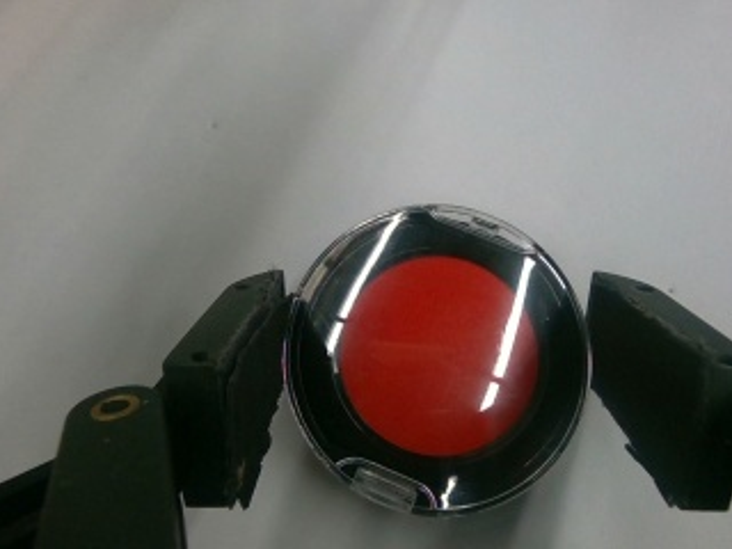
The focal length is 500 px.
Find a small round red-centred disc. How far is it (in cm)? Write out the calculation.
Location: (438, 387)
Opposite edges: (339, 356), (538, 356)
Size in pixels = 538 - 339 = 199 px
Actual size ≈ 3.5 cm
Distance from the camera = focal length × actual size / size in pixels = 500 × 3.5 / 199 = 8.8 cm
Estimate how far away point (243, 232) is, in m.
0.130
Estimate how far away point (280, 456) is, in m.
0.114
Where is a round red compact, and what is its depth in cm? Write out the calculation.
Location: (438, 341)
Opposite edges: (438, 207), (438, 513)
Size in pixels = 513 - 207 = 306 px
Actual size ≈ 5.4 cm
Distance from the camera = focal length × actual size / size in pixels = 500 × 5.4 / 306 = 8.8 cm
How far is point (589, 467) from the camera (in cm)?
11.4
